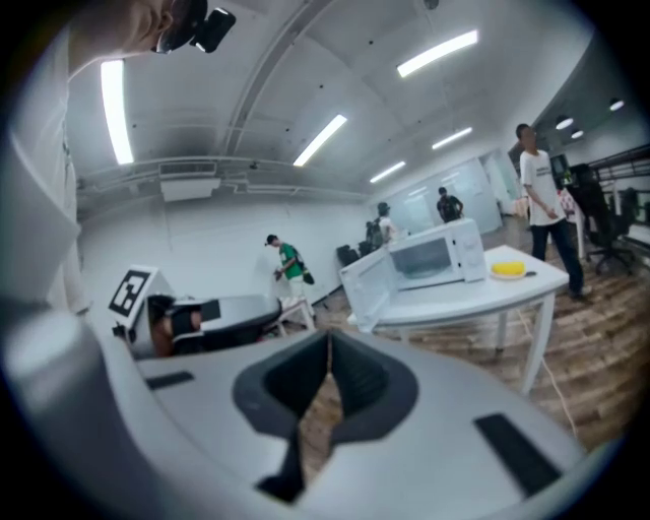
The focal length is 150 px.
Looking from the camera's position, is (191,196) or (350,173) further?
(350,173)

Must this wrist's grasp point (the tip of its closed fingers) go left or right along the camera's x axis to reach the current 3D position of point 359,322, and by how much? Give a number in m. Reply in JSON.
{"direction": "right", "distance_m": 0.114}

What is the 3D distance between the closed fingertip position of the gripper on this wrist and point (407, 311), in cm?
58.0

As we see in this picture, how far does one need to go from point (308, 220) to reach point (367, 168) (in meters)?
3.426

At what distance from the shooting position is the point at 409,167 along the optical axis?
189.50 inches

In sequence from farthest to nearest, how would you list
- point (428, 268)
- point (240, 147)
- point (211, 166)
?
point (240, 147)
point (211, 166)
point (428, 268)

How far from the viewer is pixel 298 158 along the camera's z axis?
2.426 metres

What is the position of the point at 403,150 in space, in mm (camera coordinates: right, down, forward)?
(2678, -3778, 4558)

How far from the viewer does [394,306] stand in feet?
2.114

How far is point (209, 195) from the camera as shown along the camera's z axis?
93.81 inches

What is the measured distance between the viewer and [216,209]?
8.907ft

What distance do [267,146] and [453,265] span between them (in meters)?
3.816

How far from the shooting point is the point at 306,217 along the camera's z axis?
4.116m

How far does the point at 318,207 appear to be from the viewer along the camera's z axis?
4.506 metres

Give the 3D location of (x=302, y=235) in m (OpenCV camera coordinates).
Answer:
(-0.698, -0.532, 3.886)

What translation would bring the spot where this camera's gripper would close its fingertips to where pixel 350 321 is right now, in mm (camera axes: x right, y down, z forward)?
(108, 256, 574)

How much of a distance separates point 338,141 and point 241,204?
2.997 m

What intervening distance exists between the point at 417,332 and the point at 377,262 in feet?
4.079

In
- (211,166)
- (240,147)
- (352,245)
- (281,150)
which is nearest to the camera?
(211,166)

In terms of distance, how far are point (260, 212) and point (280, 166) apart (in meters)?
1.312

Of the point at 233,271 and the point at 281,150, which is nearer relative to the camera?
the point at 233,271

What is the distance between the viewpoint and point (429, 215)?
4.811 meters

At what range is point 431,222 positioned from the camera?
4789 millimetres

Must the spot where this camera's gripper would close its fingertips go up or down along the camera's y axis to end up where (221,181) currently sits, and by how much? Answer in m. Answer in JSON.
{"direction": "up", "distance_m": 1.386}

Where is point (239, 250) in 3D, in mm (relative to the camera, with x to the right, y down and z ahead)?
(-1830, -108, 2847)

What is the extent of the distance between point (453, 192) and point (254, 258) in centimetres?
613.3

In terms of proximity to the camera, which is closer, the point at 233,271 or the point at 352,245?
the point at 233,271
